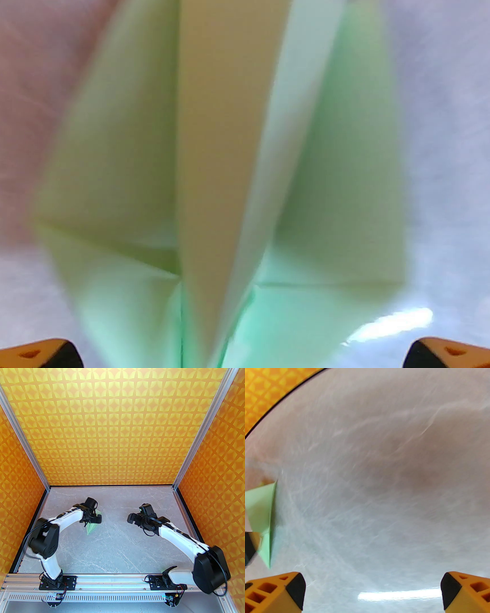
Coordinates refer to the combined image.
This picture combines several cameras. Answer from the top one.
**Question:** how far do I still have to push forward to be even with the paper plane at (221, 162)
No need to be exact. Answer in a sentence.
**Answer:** Ignoring sideways offset, the paper plane at (221, 162) is ahead of the fingertips along the gripper's pointing direction by 0.06 m.

